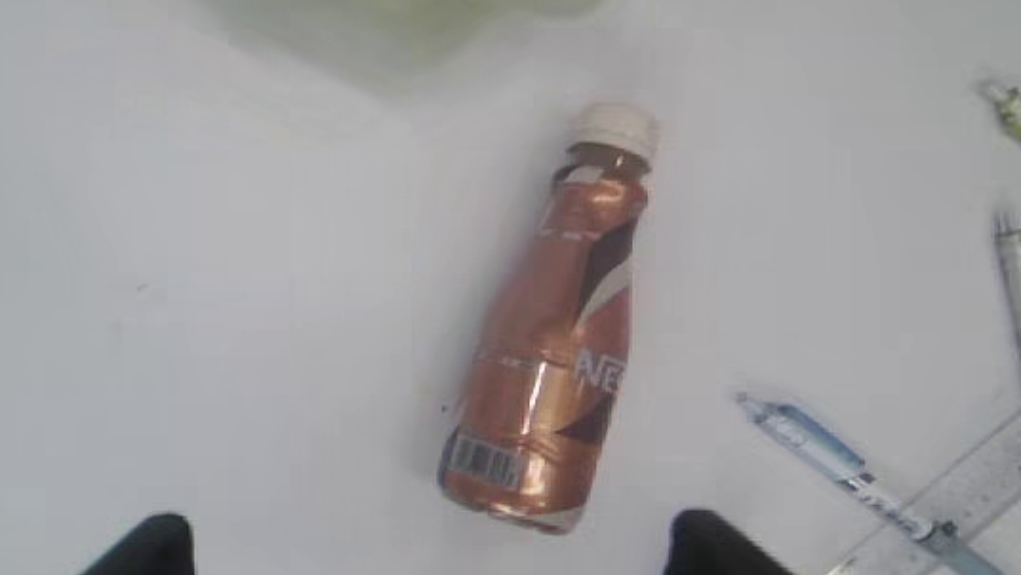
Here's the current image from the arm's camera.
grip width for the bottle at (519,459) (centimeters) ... 5.0
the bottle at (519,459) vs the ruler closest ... bottle
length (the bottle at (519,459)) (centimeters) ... 16.1
